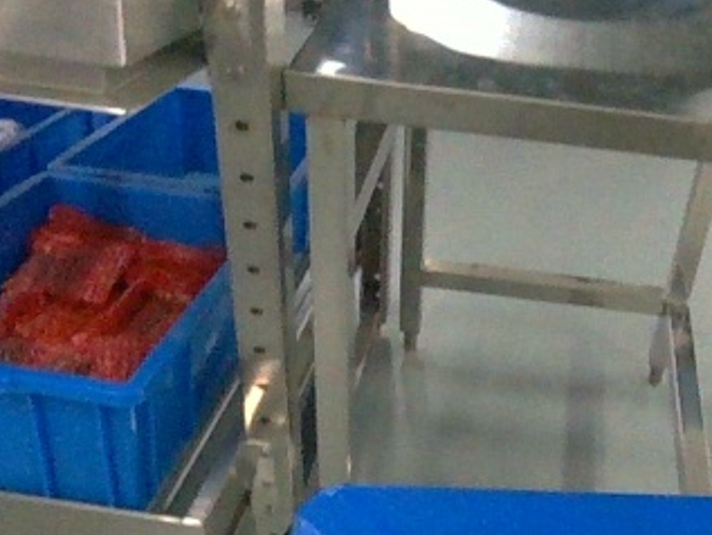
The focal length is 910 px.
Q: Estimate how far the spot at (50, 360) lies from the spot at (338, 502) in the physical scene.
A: approx. 1.026 m
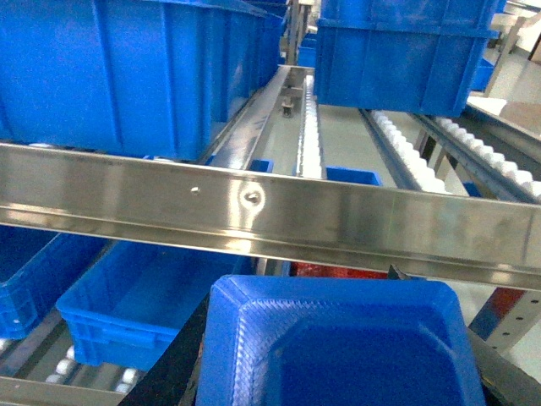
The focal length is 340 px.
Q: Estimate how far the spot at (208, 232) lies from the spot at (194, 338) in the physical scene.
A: approx. 0.293 m
